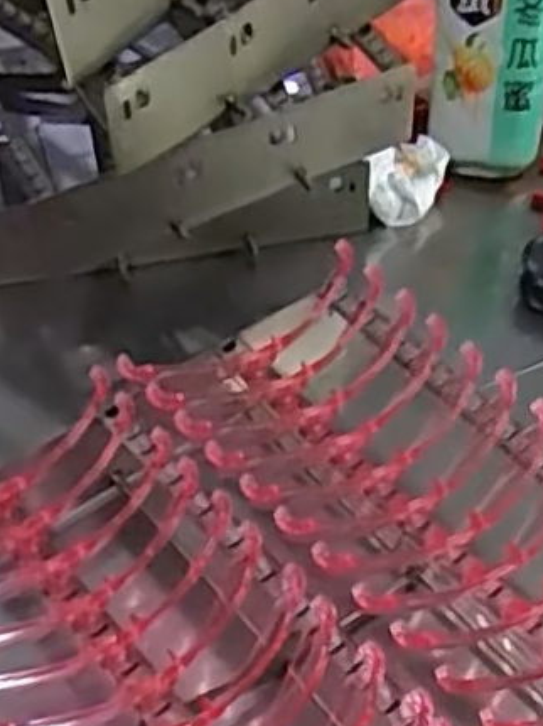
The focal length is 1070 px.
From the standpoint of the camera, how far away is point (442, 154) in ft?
2.478

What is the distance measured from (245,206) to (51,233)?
128 millimetres

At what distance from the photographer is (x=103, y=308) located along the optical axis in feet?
2.416

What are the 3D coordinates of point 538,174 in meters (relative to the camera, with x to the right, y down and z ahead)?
(0.197, -0.136, 0.793)

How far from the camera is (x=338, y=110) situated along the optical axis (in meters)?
0.662

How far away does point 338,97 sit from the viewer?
2.150 ft

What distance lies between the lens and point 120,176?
609mm

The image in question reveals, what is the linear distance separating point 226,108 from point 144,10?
2.90 inches

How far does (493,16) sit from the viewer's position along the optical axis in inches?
27.46

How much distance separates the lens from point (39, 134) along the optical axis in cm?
81.1

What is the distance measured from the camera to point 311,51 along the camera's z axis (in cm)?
66.3

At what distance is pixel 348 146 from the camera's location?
0.688 metres

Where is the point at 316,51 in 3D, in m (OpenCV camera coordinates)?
(0.028, -0.183, 0.668)

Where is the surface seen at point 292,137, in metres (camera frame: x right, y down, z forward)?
(0.014, -0.132, 0.662)

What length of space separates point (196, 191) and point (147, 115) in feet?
0.223

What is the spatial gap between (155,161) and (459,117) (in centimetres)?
23.8
